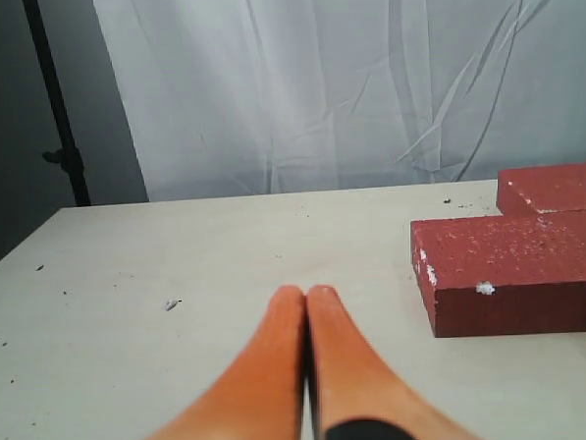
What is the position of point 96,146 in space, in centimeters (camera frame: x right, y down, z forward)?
(-31.5, -11.8, 78.0)

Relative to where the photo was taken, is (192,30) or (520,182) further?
(192,30)

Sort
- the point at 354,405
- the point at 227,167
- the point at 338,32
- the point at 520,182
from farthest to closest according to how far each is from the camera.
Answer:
the point at 227,167
the point at 338,32
the point at 520,182
the point at 354,405

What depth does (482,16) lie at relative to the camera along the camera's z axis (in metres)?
0.627

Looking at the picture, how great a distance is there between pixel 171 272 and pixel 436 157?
41.9 centimetres

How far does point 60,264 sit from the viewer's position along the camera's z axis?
0.598 m

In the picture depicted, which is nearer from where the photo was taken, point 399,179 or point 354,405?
point 354,405

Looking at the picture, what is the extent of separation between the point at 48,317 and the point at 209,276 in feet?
0.534

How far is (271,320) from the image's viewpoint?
98mm

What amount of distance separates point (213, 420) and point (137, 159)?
757mm

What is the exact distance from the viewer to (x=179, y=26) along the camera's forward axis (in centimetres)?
66.3

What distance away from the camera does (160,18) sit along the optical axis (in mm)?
660

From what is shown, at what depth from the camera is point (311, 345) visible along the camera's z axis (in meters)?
0.094

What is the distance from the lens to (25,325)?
49.4cm

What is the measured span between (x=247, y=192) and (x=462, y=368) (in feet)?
1.538

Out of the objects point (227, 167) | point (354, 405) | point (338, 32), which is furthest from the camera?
point (227, 167)

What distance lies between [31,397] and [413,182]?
0.557 m

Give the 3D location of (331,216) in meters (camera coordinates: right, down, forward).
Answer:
(0.051, -0.005, 0.640)

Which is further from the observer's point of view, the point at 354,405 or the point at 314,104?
the point at 314,104

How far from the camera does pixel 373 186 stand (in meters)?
0.750

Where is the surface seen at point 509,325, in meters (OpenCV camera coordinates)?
(0.179, 0.087, 0.406)

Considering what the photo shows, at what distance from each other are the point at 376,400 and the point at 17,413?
1.354ft

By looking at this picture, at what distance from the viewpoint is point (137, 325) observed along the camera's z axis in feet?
1.559
